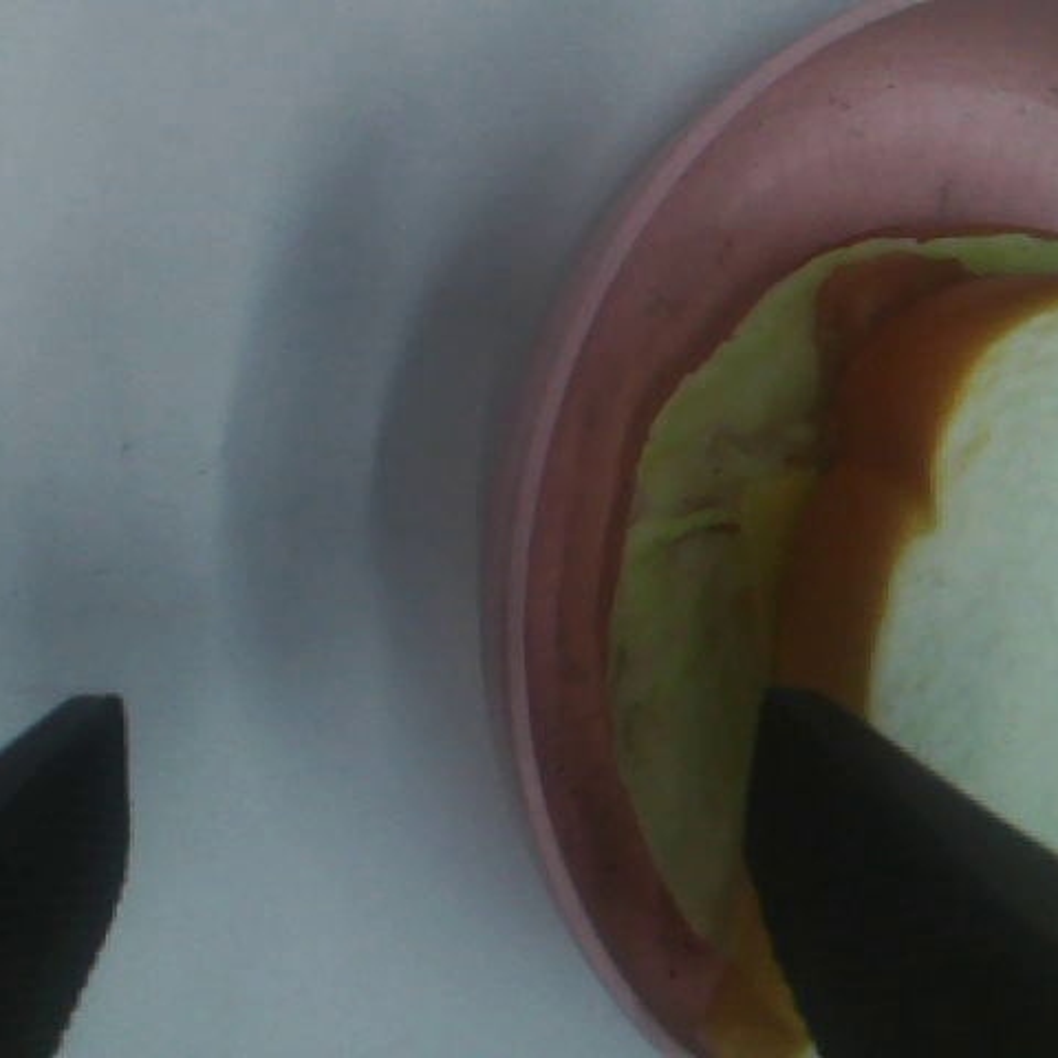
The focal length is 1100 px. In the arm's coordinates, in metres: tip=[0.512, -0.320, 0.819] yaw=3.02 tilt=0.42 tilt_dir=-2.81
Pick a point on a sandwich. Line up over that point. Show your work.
Sandwich: at (1037, 574)
Where the gripper would land: (282, 606)
Gap right in the picture: about 0.108 m
Gap up in the picture: about 0.009 m
Picture right, in the arm's axes = (cos(yaw), sin(yaw)) = (cos(3.02), sin(3.02)) = (-0.993, 0.121)
Picture up, in the arm's axes = (-sin(yaw), cos(yaw)) = (-0.121, -0.993)
Move = gap right * picture right + gap up * picture up = 0.108 * (-0.993, 0.121) + 0.009 * (-0.121, -0.993) = (-0.108, 0.004) m
Target = tip + move = (0.512, -0.320) + (-0.108, 0.004) = (0.404, -0.316) m
Length of the move = sqrt((-0.108)^2 + 0.004^2) = 0.108 m
Lined up before moving (within 0.02 m)? 0.108 >= 0.02, so no
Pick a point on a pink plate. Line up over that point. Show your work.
Pink plate: at (618, 331)
Where the gripper would land: (282, 606)
Gap right in the picture: about 0.056 m
Gap up in the picture: about 0.045 m
Picture right, in the arm's axes = (cos(yaw), sin(yaw)) = (cos(3.02), sin(3.02)) = (-0.993, 0.121)
Picture up, in the arm's axes = (-sin(yaw), cos(yaw)) = (-0.121, -0.993)
Move = gap right * picture right + gap up * picture up = 0.056 * (-0.993, 0.121) + 0.045 * (-0.121, -0.993) = (-0.061, -0.038) m
Target = tip + move = (0.512, -0.320) + (-0.061, -0.038) = (0.451, -0.358) m
Length of the move = sqrt((-0.061)^2 + (-0.038)^2) = 0.072 m
Lined up before moving (within 0.02 m)? 0.072 >= 0.02, so no
